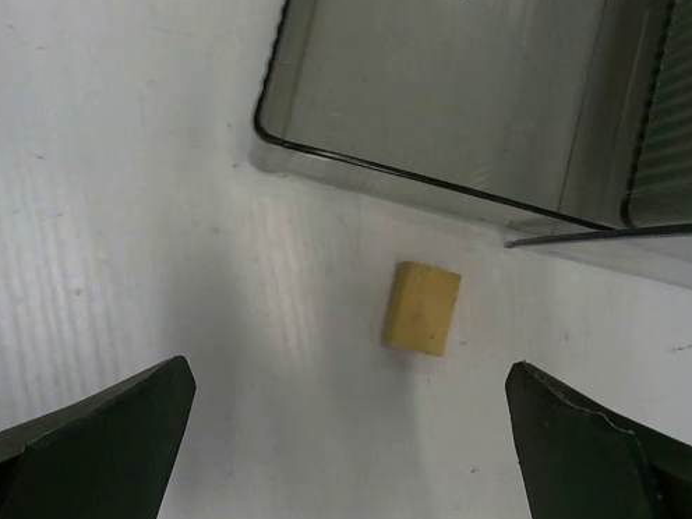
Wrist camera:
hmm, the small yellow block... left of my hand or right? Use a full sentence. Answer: For alignment with the small yellow block, the direction of travel is right.
